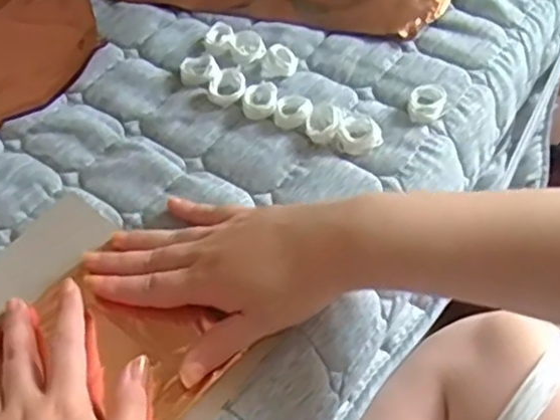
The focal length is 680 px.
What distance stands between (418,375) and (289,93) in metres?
0.270

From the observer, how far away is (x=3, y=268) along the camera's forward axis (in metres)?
0.466

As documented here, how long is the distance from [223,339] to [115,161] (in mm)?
178

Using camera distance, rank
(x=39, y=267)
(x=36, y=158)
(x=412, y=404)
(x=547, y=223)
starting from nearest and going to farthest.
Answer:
1. (x=547, y=223)
2. (x=39, y=267)
3. (x=36, y=158)
4. (x=412, y=404)

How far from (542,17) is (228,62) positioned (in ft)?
0.899

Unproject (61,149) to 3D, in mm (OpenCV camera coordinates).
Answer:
(-166, -46, 521)

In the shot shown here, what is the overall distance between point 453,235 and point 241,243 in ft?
0.403

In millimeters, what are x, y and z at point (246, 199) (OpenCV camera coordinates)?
(-24, -8, 485)

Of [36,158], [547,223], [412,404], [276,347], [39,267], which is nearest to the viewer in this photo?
[547,223]

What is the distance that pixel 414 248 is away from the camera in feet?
1.260

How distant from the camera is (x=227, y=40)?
22.21 inches

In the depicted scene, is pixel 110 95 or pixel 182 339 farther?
pixel 110 95

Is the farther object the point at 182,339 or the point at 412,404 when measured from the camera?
the point at 412,404

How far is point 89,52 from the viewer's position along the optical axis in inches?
22.91

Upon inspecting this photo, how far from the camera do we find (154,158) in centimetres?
51.1

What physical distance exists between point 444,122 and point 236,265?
8.42 inches

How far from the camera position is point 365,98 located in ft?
1.764

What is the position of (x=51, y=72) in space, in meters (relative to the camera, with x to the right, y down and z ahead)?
(-0.192, -0.115, 0.573)

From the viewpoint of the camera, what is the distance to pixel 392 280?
39.1 centimetres

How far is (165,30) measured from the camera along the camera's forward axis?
59.4cm

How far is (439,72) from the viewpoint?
0.542 meters

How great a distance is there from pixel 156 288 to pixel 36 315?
86 mm

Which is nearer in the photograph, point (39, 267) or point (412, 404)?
point (39, 267)
